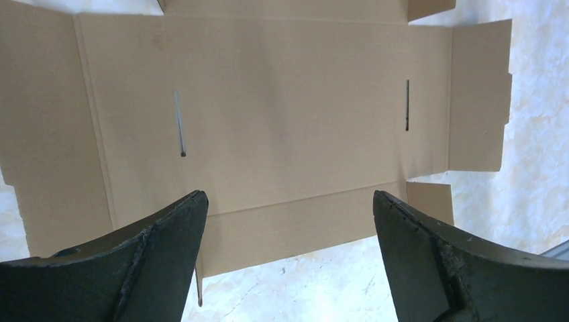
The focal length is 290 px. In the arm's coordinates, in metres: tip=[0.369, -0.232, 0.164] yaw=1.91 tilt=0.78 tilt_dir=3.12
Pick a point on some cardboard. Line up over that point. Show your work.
Cardboard: at (335, 95)
Spot straight below the gripper: (239, 159)
Gap right in the image: about 0.104 m
Gap up in the image: about 0.066 m
Image right, in the arm's axes = (cos(yaw), sin(yaw)) = (cos(1.91), sin(1.91)) = (-0.333, 0.943)
Image up, in the arm's axes = (-sin(yaw), cos(yaw)) = (-0.943, -0.333)
Move = gap right * image right + gap up * image up = 0.104 * (-0.333, 0.943) + 0.066 * (-0.943, -0.333) = (-0.097, 0.076) m
Goal = tip + move = (0.369, -0.232) + (-0.097, 0.076) = (0.272, -0.156) m
Length of the move = sqrt((-0.097)^2 + 0.076^2) = 0.123 m
Already lined up (within 0.02 m)? 0.123 >= 0.02, so no
